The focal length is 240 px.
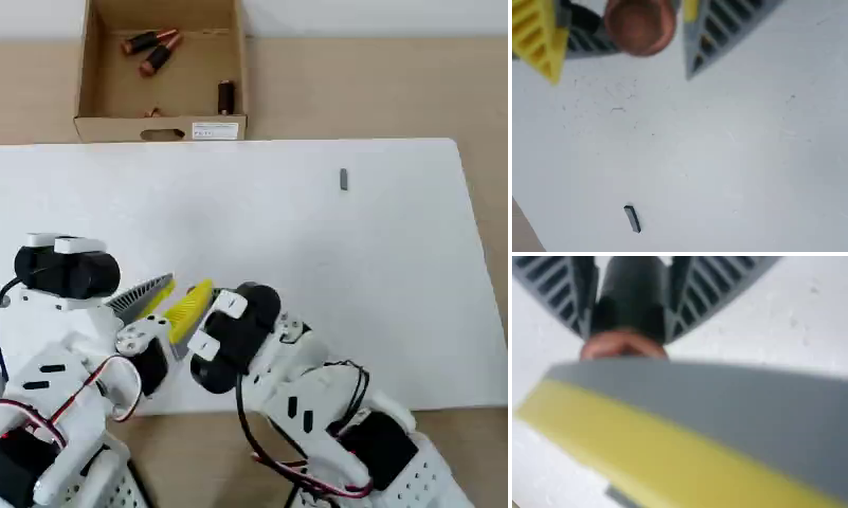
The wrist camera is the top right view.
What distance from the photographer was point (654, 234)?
0.227 meters

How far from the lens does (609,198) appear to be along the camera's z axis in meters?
0.234

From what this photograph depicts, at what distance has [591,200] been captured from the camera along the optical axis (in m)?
0.234

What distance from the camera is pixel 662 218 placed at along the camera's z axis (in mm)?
231

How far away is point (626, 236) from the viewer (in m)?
0.224

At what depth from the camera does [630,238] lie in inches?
8.82

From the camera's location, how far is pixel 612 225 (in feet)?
0.744
